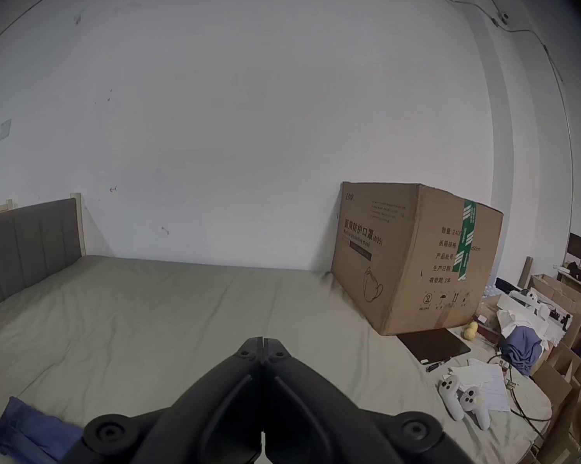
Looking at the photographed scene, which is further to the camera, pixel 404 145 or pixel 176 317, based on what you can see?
pixel 404 145

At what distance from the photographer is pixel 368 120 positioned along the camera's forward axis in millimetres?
1103

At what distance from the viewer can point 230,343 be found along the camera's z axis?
1.754ft

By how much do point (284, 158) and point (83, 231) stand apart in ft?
4.209

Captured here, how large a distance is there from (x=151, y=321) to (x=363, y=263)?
80.9 cm

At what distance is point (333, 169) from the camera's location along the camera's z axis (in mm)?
1137

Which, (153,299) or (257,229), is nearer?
(153,299)

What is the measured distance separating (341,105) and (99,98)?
140.3 centimetres

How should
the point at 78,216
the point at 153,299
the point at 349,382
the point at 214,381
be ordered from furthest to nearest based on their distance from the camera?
1. the point at 78,216
2. the point at 153,299
3. the point at 349,382
4. the point at 214,381

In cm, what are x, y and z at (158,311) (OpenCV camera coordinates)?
(-43.0, 26.0, 60.7)

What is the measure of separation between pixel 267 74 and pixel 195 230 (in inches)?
36.01

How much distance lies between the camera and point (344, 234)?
1.116 m

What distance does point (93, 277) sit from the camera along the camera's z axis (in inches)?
28.30

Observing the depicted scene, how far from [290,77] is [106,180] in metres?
1.164

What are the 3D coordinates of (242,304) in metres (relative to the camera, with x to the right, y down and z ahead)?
(-0.172, 0.262, 0.760)

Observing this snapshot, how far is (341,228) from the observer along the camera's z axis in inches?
45.60

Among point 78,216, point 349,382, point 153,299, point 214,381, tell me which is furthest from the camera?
point 78,216

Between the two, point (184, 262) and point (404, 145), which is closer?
point (184, 262)

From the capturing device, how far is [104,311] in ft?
1.712

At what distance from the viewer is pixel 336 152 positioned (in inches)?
44.12

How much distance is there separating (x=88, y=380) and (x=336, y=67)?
161.9 centimetres

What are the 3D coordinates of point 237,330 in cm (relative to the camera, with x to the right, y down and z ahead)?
(-15.3, 29.2, 59.7)

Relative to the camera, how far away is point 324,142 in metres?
1.100
